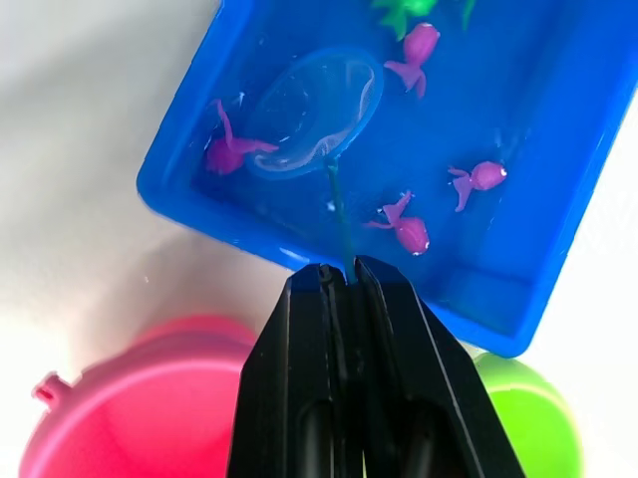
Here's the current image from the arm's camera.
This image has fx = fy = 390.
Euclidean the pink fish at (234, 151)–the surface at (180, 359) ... 103 mm
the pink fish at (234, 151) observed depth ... 197 mm
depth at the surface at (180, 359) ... 149 mm
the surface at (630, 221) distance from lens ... 294 mm
